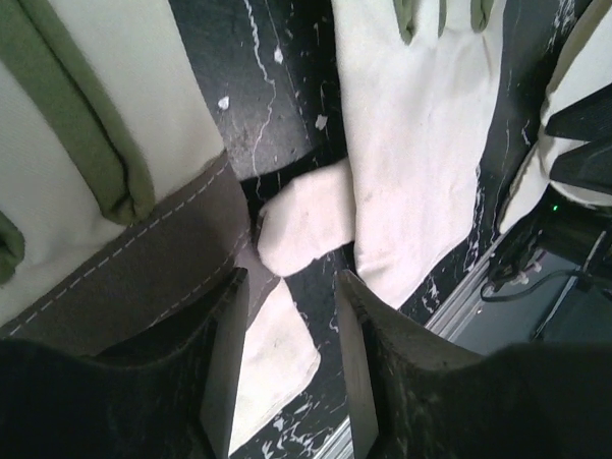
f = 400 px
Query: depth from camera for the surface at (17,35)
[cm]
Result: The surface at (17,35) sits about 8.1 centimetres away.
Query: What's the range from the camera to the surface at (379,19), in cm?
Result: Estimated at 13.9 centimetres.
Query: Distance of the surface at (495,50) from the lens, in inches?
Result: 8.6 inches.
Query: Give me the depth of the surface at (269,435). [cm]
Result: Looks like 25.5 centimetres.
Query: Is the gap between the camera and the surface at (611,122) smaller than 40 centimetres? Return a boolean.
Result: True
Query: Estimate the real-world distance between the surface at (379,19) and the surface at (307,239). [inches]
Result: 3.5 inches
